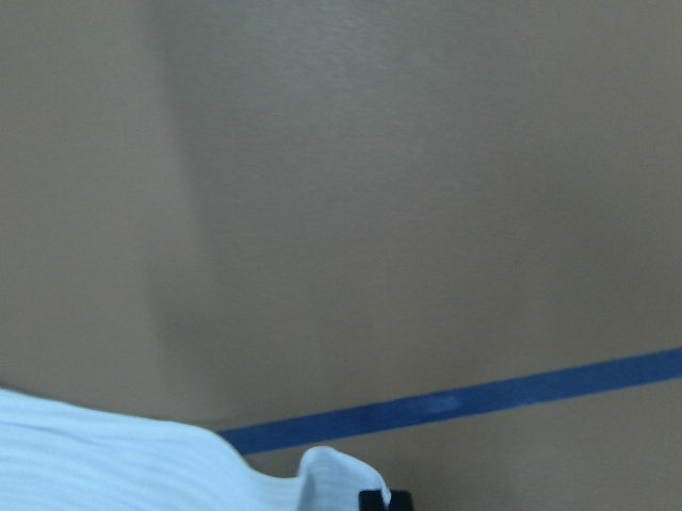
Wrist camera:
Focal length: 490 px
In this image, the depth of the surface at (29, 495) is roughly 7.0 inches.
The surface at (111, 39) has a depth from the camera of 7.0 inches.
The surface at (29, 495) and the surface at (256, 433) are 3.4 inches apart.
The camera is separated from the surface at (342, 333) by 6.7 inches.
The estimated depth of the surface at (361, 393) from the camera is 6.7 inches.
